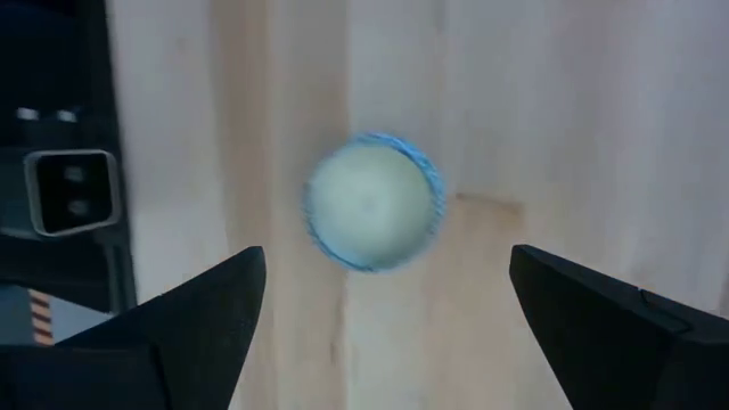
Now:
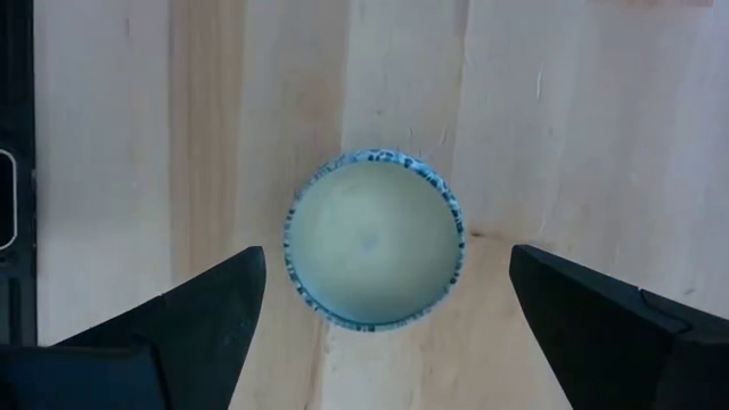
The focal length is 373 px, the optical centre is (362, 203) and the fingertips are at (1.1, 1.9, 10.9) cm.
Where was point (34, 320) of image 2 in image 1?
[132, 277]
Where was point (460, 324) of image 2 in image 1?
[448, 269]
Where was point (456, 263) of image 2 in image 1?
[433, 218]
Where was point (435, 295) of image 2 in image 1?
[419, 243]
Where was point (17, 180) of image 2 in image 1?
[116, 173]
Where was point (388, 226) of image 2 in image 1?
[383, 194]
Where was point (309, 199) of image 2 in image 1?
[323, 176]
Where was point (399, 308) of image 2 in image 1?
[394, 255]
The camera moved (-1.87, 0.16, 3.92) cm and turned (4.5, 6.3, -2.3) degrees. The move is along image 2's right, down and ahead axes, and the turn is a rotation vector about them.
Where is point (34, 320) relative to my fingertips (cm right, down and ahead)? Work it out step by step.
Match in image 1: (132, 277)
Lens distortion: small
With the camera's turn undone = (132, 277) rotated by (-4.5, -6.3, 2.3) degrees = (62, 304)
Parallax in x = 62 − 34 = 28 px
Pixels from centre = 62 − 362 = -300 px
Depth = (focal length × move right − pixels from centre × move ahead) / parallax = (373 × (-1.87) − (-300) × 3.92) / 28 = (-697.51 − (-1176)) / 28 = 478.49 / 28 = 17.1 cm
Right of the camera ≈ -15.3 cm
Down from the camera ≈ 5.5 cm
From the fingertips = (right, down, depth) − fingertips = (-15.3, 5.5, 17.1) − (1.1, 1.9, 10.9) = (-16.4, 3.6, 6.2) cm
Between the fingers? no
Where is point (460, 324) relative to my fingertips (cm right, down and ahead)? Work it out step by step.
Match in image 1: (448, 269)
Lens distortion: small
With the camera's turn undone = (448, 269) rotated by (-4.5, -6.3, 2.3) degrees = (404, 301)
Parallax in x = 404 − 460 = -56 px
Pixels from centre = 404 − 362 = 42 px
Depth = (focal length × move right − pixels from centre × move ahead) / parallax = (373 × (-1.87) − 42 × 3.92) / (-56) = (-697.51 − 164.64) / (-56) = -862.15 / (-56) = 15.4 cm
Right of the camera = (x − centre x) × depth / focal length = (460 − 362) × 15.4 / 373 = 4.0 cm
Down from the camera = (y − centre y) × depth / focal length = (324 − 203) × 15.4 / 373 = 5.0 cm
From the fingertips = (right, down, depth) − fingertips = (4.0, 5.0, 15.4) − (1.1, 1.9, 10.9) = (2.9, 3.1, 4.5) cm
Between the fingers? no
